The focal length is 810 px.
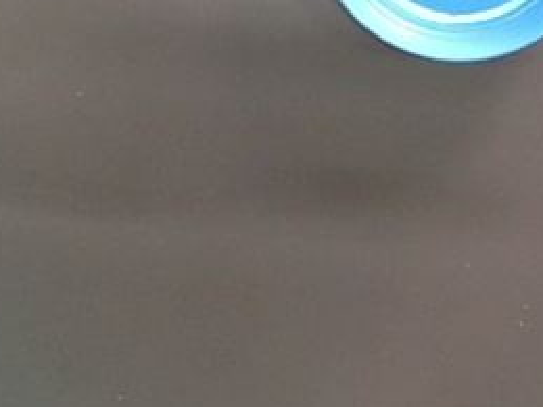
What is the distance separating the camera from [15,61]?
0.610 m

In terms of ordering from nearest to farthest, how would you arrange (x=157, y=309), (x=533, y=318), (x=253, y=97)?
(x=253, y=97), (x=533, y=318), (x=157, y=309)

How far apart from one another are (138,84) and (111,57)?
27 millimetres

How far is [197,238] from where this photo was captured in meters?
0.648

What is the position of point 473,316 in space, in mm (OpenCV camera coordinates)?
(163, 91, 644)

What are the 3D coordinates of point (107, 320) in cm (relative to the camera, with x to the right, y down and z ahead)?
(-12.8, 9.2, 68.8)

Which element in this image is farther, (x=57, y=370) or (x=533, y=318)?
(x=57, y=370)

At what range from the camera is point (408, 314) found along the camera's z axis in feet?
2.135

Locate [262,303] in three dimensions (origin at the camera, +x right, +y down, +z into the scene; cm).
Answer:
(-0.5, 7.9, 66.4)

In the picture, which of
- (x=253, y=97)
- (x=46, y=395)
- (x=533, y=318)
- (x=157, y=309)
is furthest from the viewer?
(x=46, y=395)

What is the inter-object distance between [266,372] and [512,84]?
31.1cm

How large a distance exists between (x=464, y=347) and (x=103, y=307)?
292 millimetres

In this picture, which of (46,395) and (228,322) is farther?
(46,395)

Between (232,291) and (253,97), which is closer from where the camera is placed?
(253,97)

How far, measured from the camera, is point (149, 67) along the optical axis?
59.9 cm

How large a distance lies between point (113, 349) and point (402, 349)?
0.770 feet

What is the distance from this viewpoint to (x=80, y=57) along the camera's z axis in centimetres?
60.2

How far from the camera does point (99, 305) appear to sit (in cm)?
68.3

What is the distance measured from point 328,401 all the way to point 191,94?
0.926 ft

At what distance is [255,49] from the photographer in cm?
58.2

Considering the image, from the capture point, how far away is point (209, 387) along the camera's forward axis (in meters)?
0.702

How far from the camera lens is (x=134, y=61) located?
0.598 m

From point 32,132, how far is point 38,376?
214 mm
